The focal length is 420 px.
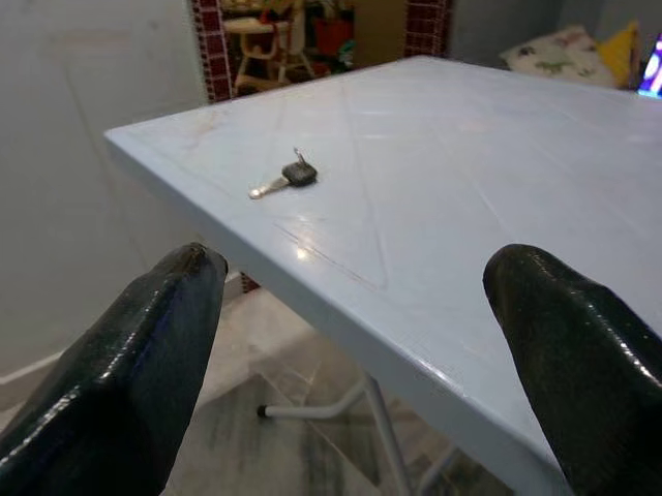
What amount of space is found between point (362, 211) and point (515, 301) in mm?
320

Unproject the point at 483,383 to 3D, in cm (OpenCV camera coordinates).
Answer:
(8.6, 7.8, 23.2)

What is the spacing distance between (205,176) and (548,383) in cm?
47.0

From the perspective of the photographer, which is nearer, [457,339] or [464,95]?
[457,339]

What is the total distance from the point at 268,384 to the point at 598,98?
3.366 ft

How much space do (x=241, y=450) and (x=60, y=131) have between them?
2.788 feet

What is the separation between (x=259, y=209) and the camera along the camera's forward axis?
42.2 cm

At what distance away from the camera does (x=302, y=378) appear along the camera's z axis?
3.820 feet

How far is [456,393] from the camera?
228 millimetres

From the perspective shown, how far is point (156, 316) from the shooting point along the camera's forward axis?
0.068m

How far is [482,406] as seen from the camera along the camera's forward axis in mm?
220

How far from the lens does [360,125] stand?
0.633 metres

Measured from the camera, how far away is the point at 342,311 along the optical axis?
290 mm

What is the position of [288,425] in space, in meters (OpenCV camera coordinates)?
(-0.103, 0.453, 1.045)

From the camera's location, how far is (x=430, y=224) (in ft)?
1.253

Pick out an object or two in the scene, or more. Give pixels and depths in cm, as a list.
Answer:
- key [283,178]: 46.6 cm

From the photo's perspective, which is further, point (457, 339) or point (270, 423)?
point (270, 423)

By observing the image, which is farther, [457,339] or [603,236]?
[603,236]
